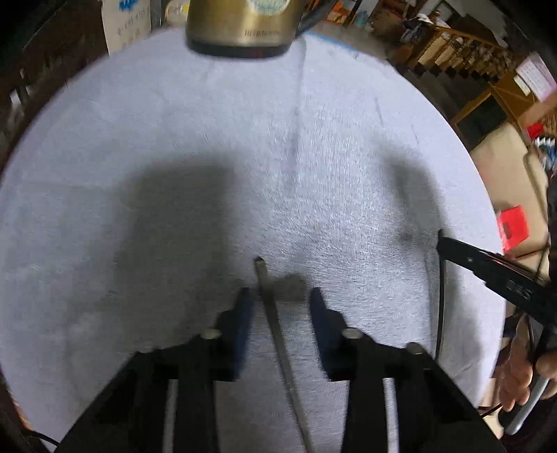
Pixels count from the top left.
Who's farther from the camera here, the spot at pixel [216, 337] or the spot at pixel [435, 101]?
the spot at pixel [435, 101]
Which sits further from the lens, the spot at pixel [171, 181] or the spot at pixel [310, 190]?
the spot at pixel [310, 190]
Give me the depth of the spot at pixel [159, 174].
0.139m
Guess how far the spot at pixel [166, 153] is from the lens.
0.144m
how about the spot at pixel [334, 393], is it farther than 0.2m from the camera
nope
